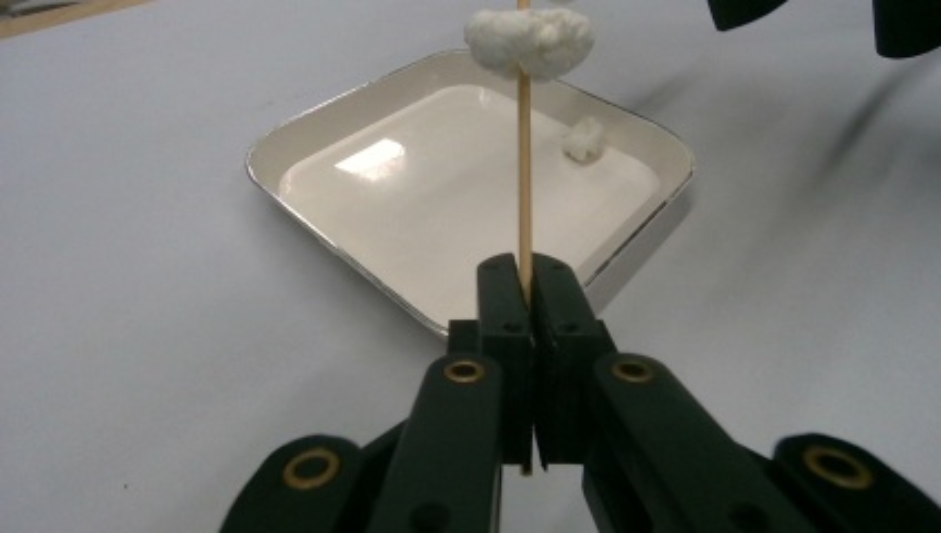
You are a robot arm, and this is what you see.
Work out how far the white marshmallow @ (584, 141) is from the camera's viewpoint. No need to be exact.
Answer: Depth: 223 mm.
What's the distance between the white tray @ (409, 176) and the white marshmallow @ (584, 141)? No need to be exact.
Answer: Best guess: 82 mm.
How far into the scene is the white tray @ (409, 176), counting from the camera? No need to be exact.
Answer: 218 mm.
